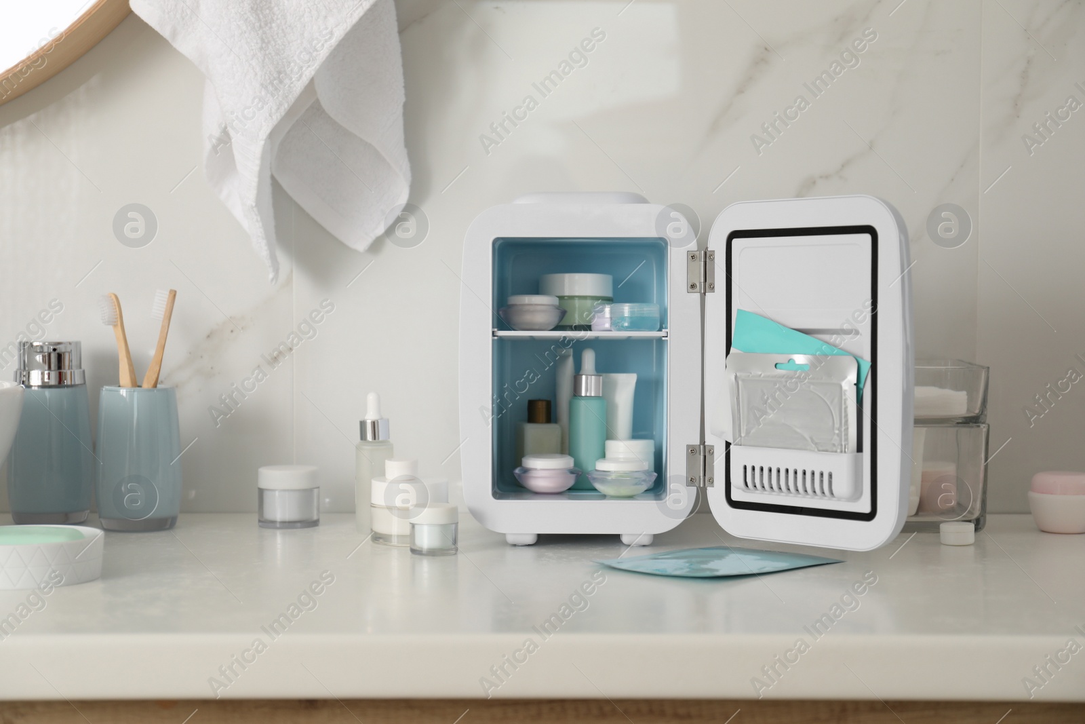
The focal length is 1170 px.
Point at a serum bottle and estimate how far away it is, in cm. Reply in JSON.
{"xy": [587, 420], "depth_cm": 92.8}
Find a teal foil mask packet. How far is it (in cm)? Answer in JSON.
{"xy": [716, 561], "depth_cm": 81.9}
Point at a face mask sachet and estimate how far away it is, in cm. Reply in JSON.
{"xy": [795, 401], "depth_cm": 81.9}
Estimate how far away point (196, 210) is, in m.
1.023
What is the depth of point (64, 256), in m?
1.023
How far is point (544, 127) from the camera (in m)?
1.022
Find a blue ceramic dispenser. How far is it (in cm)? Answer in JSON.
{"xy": [51, 437], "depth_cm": 93.8}
